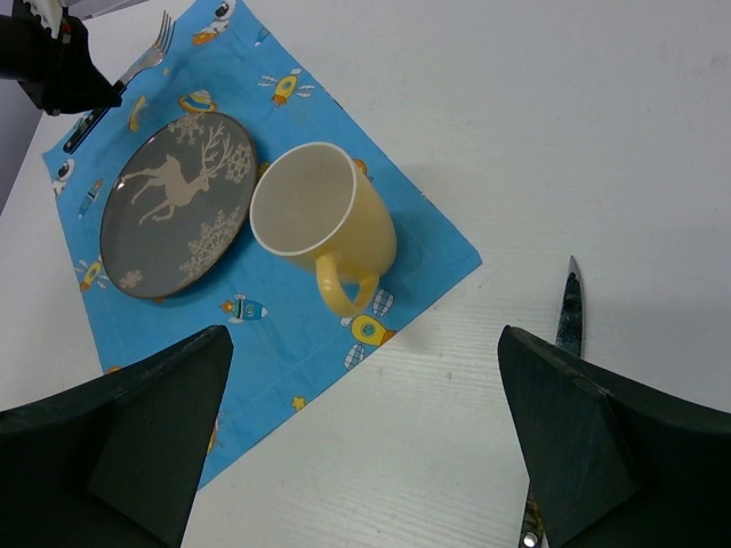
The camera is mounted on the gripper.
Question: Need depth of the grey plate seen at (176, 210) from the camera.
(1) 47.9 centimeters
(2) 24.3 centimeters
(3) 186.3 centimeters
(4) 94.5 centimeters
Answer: (1) 47.9 centimeters

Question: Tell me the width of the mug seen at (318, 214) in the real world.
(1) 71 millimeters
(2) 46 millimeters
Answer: (1) 71 millimeters

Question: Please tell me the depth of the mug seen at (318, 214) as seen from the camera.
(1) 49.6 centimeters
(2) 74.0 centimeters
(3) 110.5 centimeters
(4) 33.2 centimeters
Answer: (4) 33.2 centimeters

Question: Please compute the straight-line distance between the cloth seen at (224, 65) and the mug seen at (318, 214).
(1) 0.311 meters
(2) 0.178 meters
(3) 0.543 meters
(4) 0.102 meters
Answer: (1) 0.311 meters

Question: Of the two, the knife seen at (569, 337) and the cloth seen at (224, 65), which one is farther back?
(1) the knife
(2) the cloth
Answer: (2) the cloth

